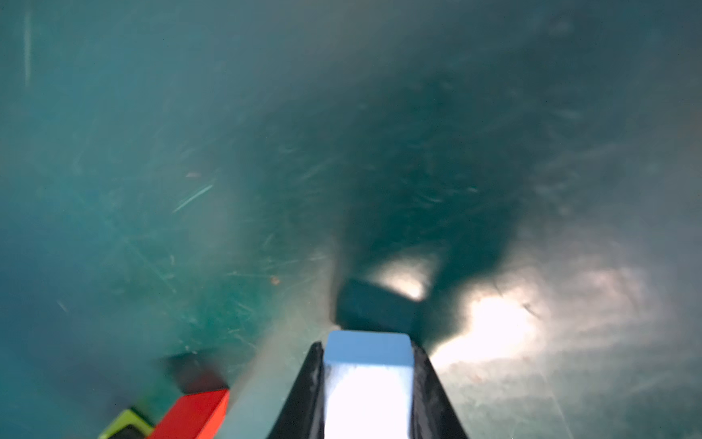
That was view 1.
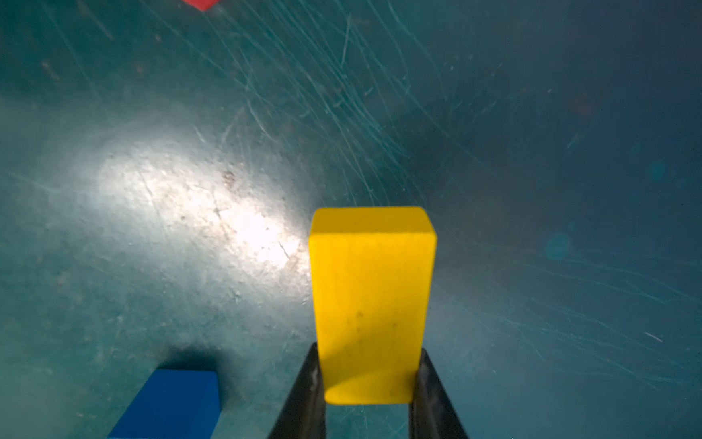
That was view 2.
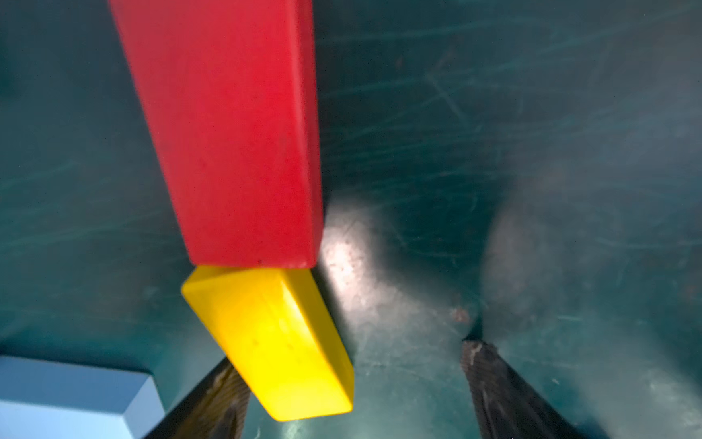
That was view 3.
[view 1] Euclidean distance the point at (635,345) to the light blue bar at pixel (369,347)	76 millimetres
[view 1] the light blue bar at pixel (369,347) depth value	87 millimetres
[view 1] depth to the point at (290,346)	112 millimetres
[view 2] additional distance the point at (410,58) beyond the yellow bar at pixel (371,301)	28 millimetres
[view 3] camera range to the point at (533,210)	73 millimetres
